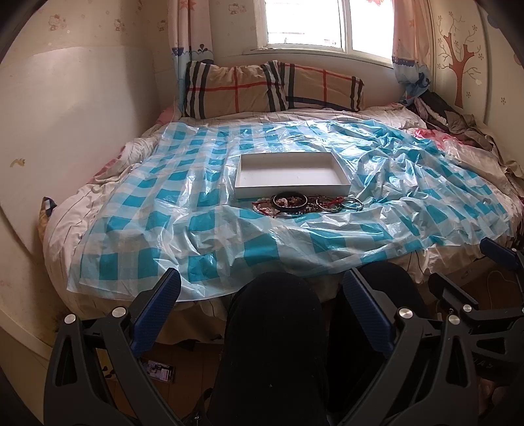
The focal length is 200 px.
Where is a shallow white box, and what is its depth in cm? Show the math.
Position in the image: (270, 173)
Opposite edges: (236, 176), (345, 173)
Size in the image = √((345 - 236)² + (176 - 173)²) = 109 px
Physical size ≈ 30.9 cm
Distance from the camera = focal length · physical size / size in the image = 200 · 30.9 / 109 = 56.7 cm
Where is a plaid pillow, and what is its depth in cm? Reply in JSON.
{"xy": [215, 90], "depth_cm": 102.8}
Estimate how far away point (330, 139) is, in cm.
77.3
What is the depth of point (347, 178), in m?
0.492
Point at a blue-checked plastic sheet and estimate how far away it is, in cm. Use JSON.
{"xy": [175, 213], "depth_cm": 43.8}
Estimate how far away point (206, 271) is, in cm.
33.0
